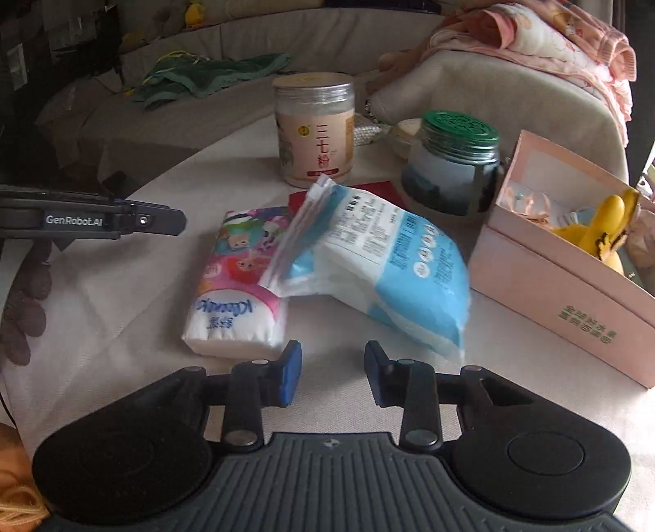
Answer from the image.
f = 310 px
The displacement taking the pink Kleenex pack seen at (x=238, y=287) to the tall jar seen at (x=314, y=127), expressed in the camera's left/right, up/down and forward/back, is 0.039 m right, 0.131 m up and 0.066 m forward.
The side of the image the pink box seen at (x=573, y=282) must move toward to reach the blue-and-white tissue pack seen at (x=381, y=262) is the left.
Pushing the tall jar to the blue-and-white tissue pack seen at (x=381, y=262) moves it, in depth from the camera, closer
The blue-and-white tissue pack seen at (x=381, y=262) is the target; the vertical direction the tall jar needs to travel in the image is down.
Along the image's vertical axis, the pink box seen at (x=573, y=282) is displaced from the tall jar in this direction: down.
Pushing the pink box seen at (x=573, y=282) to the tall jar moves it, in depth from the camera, farther
